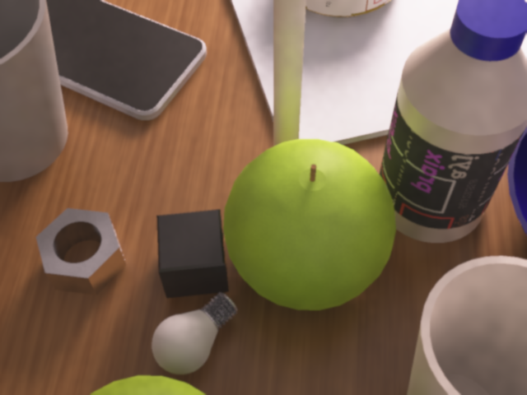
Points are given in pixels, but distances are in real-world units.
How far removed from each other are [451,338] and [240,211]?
10.9cm

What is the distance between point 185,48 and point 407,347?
232mm

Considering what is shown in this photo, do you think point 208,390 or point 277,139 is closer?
point 208,390

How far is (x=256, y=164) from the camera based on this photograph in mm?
326

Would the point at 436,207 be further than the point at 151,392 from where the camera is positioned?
Yes

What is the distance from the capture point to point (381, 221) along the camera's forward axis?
1.029 feet

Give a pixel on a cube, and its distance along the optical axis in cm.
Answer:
(192, 253), 34.0 cm

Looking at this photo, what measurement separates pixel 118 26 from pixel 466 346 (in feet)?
0.978

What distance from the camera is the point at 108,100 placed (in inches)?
16.84

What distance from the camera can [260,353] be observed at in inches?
13.63

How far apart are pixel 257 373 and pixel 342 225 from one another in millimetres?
91

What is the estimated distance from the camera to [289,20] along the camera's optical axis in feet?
1.021

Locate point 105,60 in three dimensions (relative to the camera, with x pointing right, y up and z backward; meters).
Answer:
(-0.100, 0.087, -0.444)

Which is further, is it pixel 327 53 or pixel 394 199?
pixel 327 53

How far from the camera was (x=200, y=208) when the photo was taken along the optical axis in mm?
393

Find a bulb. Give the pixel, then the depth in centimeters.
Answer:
(190,336), 32.3 centimeters

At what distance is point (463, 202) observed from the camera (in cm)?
34.5

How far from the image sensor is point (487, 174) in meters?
0.328

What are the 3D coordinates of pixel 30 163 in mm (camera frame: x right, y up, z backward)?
(-132, 19, -395)
